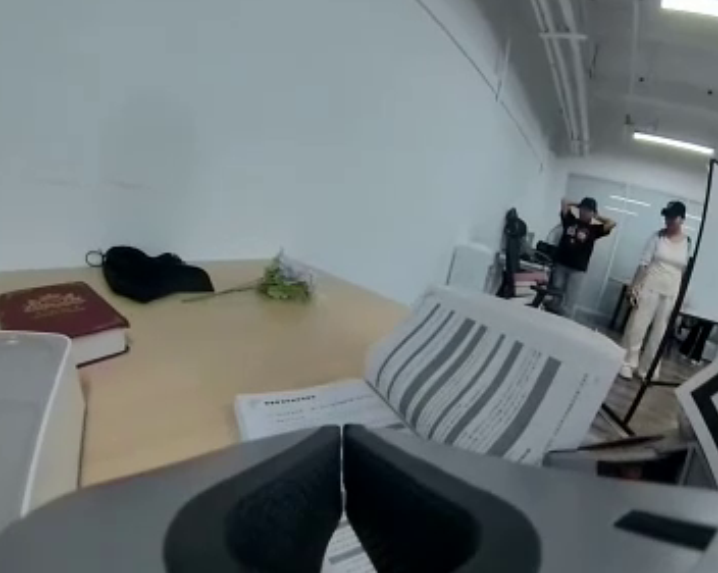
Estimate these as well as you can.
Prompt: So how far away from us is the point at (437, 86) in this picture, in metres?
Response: About 1.63 meters

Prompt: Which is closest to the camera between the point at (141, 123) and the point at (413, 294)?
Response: The point at (141, 123)

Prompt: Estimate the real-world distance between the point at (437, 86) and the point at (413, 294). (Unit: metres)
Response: About 1.34 meters

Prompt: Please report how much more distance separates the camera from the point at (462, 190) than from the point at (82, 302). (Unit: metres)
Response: About 1.85 meters

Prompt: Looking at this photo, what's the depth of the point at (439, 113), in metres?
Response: About 1.72 meters

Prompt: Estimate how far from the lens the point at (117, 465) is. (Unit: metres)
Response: About 0.20 meters

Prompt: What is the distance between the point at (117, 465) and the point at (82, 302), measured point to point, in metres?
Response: About 0.30 meters

